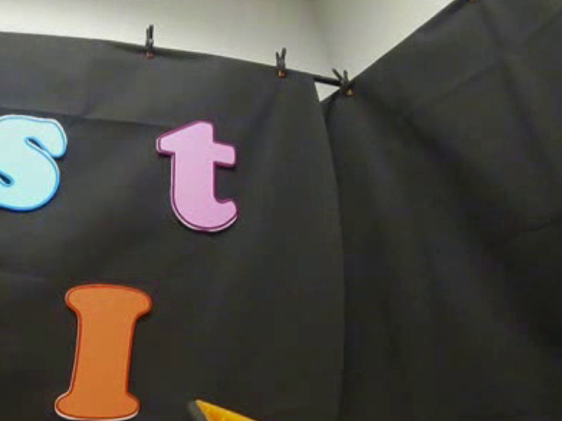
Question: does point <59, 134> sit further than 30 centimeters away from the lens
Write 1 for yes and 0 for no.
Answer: 1

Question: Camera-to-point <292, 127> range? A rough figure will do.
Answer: roughly 87 centimeters

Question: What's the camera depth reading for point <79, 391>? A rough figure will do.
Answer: roughly 57 centimeters

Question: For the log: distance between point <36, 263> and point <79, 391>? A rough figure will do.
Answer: roughly 23 centimeters

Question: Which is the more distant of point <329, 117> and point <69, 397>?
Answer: point <329, 117>

